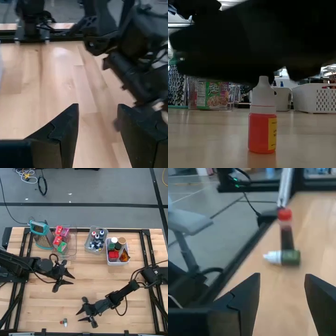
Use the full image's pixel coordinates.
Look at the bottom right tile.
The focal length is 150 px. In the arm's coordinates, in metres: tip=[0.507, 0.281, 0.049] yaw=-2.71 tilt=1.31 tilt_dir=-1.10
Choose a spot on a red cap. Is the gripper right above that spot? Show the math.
Red cap: pixel (284, 214)
Spot straight below the gripper: (290, 320)
Gap right in the image: about 0.006 m (measured parallel to the ground, though from here the point appears left of the landing spot)
Gap up in the image: about 0.091 m
Image right, in the arm's axes = (cos(yaw), sin(yaw)) = (cos(-2.71), sin(-2.71)) = (-0.908, -0.418)
Image up, in the arm's axes = (-sin(yaw), cos(yaw)) = (0.418, -0.908)
Move = gap right * image right + gap up * image up = 0.006 * (-0.908, -0.418) + 0.091 * (0.418, -0.908) = (0.033, -0.085) m
Target = tip + move = (0.507, 0.281) + (0.033, -0.085) = (0.540, 0.196) m
Length of the move = sqrt(0.033^2 + (-0.085)^2) = 0.091 m
Lined up (within 0.02 m)? 0.091 >= 0.02, so no
